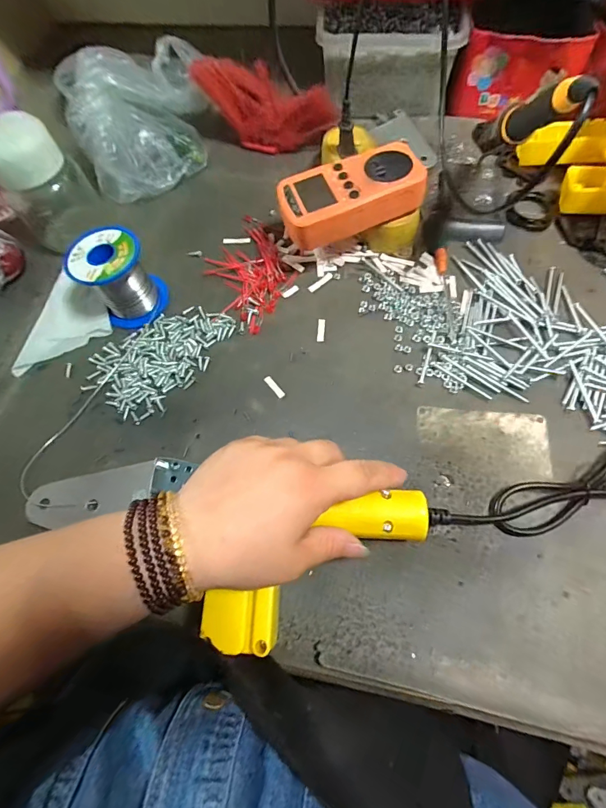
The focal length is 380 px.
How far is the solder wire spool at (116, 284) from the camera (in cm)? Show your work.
Endpoints: (82, 235), (158, 317)
Real span: about 10.2 cm
Span in the image = sqrt((158 - 82)^2 + (317 - 235)^2) = 112 px
Distance = focal length * real span / span in the image = 380 * 10.2 / 112 = 34.6 cm
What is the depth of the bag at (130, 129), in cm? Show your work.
Endpoints: (121, 50), (121, 203)
Real span: about 17.6 cm
Span in the image = 203 - 50 = 153 px
Distance = focal length * real span / span in the image = 380 * 17.6 / 153 = 43.7 cm
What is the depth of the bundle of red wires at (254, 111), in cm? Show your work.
Endpoints: (189, 68), (334, 124)
Real span: about 18.1 cm
Span in the image = sqrt((334 - 189)^2 + (124 - 68)^2) = 155 px
Distance = focal length * real span / span in the image = 380 * 18.1 / 155 = 44.4 cm
